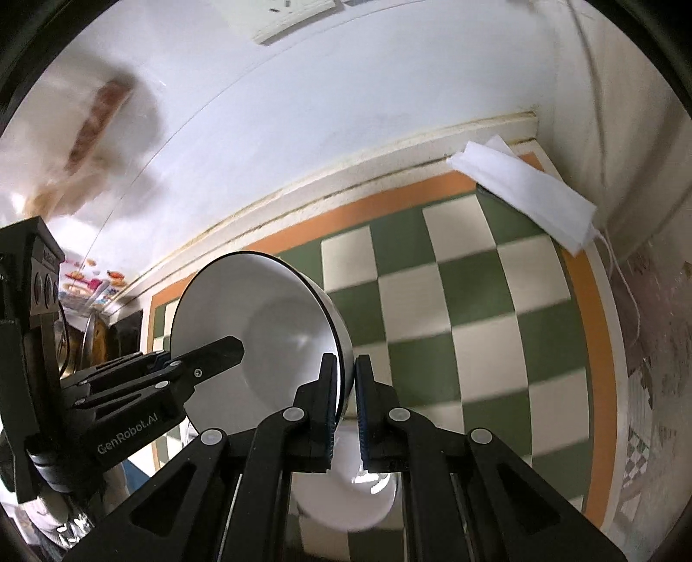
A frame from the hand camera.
### Which of these is closer to the viewer: the point at 337,145 or the point at 445,450?
the point at 445,450

### What's the straight distance from the point at 499,390 over to the point at 416,402 (meters)?
0.095 m

### Would the point at 344,164 be more than 0.47 m from the camera in this shot?
nope

### Give me the depth of the point at 499,390. [meters]
0.239 m

### If I drew a straight line from the point at 520,136 to the point at 337,145, how long would it be (meters)?
0.279 m

